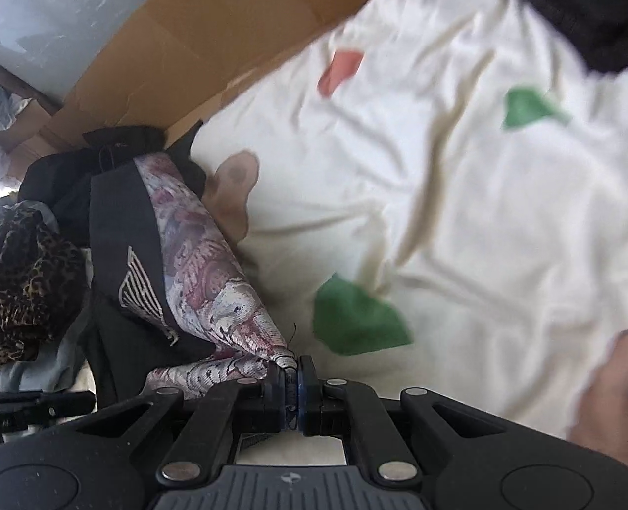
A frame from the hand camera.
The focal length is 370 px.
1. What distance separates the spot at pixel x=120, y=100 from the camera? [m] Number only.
0.609
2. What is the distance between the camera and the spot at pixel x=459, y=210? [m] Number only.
0.229
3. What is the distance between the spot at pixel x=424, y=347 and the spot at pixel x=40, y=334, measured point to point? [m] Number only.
0.508
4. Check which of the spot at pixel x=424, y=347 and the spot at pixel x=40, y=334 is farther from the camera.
spot at pixel x=40, y=334
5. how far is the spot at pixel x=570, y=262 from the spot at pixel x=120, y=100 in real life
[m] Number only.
0.746
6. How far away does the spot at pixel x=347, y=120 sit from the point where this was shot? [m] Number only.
0.310
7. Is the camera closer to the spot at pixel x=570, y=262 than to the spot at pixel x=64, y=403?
yes
